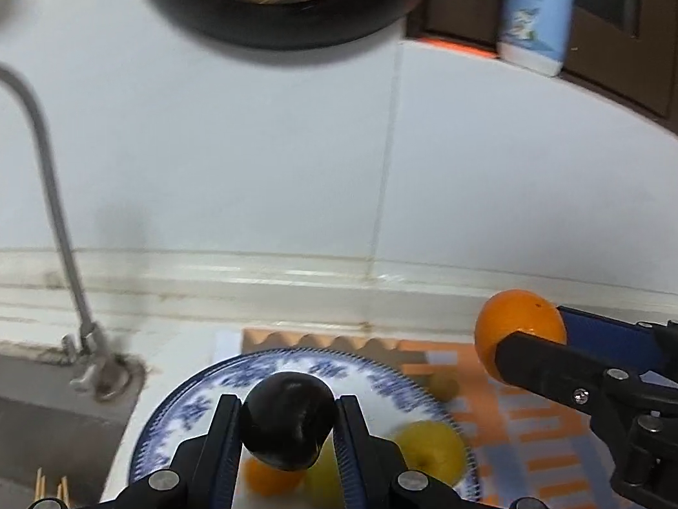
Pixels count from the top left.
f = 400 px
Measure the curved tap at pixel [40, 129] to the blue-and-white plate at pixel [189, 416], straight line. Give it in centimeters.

Just about 20.5 cm.

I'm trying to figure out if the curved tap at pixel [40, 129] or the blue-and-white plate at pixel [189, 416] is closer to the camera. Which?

Pretty sure it's the curved tap.

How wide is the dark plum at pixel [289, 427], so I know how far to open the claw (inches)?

It's about 1.0 in across.

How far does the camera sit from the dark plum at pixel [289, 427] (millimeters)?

106 mm or so.

